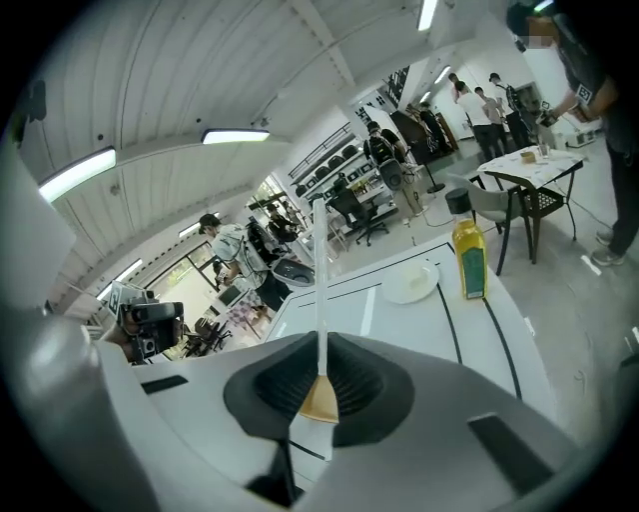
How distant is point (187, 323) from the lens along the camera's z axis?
10.760ft

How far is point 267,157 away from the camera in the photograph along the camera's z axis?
3446mm

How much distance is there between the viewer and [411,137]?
12.276 feet

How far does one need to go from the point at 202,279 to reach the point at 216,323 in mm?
2054

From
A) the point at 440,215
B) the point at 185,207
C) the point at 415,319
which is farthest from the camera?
the point at 185,207

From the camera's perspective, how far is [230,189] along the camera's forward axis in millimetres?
3593

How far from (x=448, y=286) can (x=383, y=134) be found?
288.0 centimetres

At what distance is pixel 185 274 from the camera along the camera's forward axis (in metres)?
3.793

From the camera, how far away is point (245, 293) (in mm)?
2015

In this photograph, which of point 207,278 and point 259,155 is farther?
point 207,278

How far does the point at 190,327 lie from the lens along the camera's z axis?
128.75 inches

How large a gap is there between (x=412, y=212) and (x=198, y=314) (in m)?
6.135

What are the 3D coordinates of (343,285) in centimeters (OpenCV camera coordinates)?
(8.4, 11.3, 55.9)

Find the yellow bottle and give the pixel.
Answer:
[469,260]

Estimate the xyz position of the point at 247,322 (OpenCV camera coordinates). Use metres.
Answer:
(-1.069, 0.963, 1.949)

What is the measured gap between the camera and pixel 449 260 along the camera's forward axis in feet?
1.118

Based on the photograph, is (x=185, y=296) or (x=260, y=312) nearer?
(x=260, y=312)

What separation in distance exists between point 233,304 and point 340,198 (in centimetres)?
228.1
